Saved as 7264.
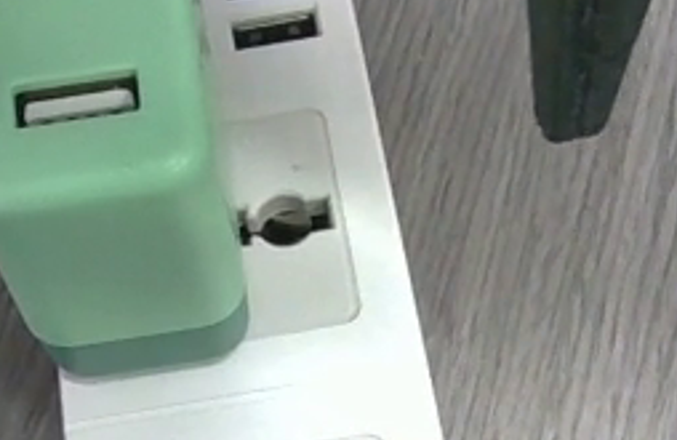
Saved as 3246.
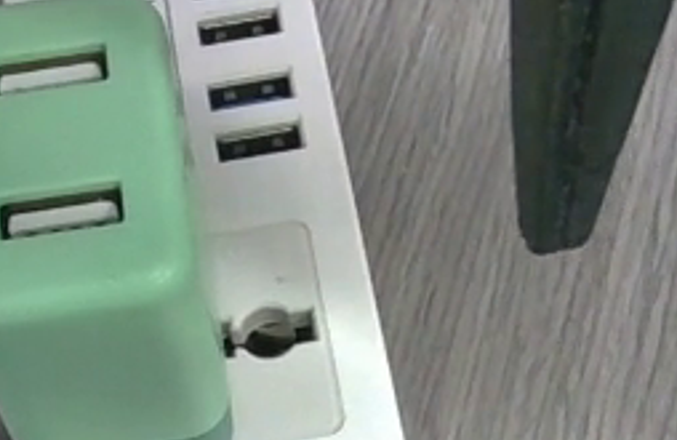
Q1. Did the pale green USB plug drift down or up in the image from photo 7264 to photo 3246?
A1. down

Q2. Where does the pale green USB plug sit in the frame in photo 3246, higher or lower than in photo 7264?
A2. lower

